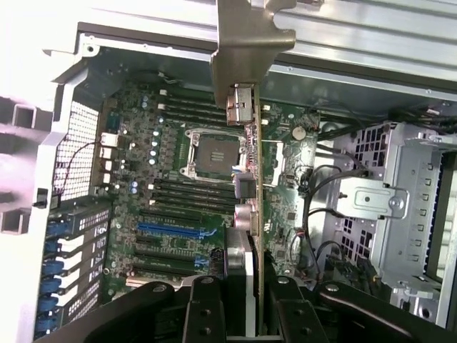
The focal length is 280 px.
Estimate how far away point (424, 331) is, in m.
0.076
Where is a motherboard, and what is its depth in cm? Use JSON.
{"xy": [175, 160], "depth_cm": 41.1}
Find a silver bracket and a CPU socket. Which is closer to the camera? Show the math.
Silver bracket: pixel (365, 199), depth ≈ 33.9 cm
CPU socket: pixel (216, 150), depth ≈ 41.1 cm
Comparison: 33.9 < 41.1
Answer: silver bracket
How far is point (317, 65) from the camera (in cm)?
26.3
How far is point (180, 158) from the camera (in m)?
0.411
